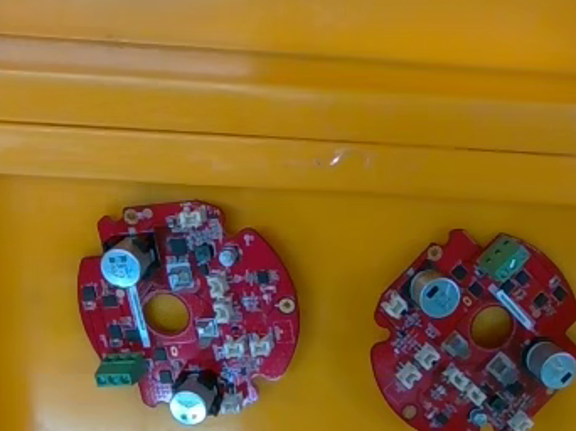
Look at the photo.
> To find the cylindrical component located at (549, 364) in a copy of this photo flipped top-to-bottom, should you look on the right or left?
right
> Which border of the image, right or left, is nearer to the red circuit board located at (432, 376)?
right
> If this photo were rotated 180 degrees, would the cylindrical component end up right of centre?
no
